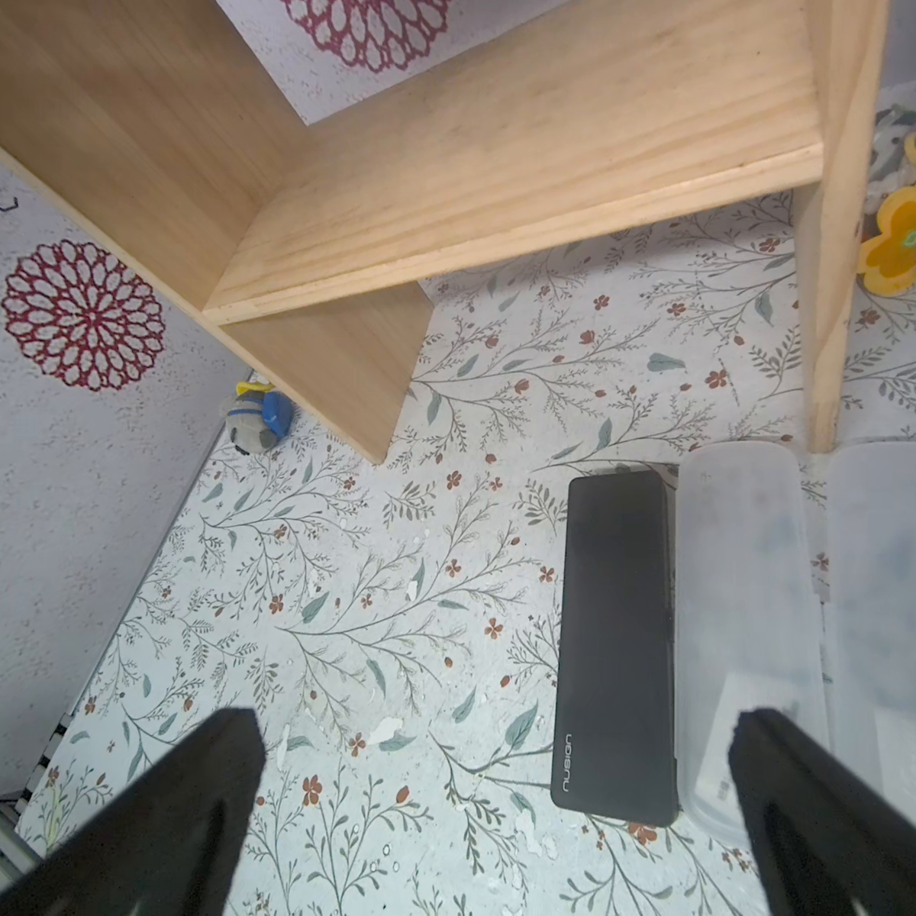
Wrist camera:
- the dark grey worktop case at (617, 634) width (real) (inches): 3
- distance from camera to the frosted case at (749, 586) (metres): 0.32
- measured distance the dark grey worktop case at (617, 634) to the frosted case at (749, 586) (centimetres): 9
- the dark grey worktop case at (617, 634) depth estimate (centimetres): 32
